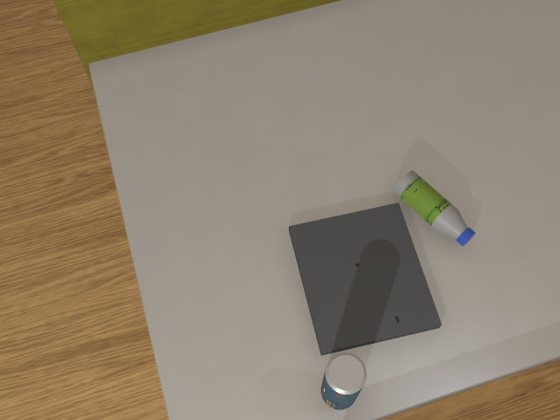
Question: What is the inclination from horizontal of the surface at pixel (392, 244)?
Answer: 0 degrees

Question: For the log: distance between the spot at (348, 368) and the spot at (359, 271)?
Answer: 21 cm

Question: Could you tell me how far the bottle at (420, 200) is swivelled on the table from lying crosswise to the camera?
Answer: 48 degrees

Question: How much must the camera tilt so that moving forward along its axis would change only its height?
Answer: 26 degrees

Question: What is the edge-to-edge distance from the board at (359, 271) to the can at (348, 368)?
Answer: 3 cm

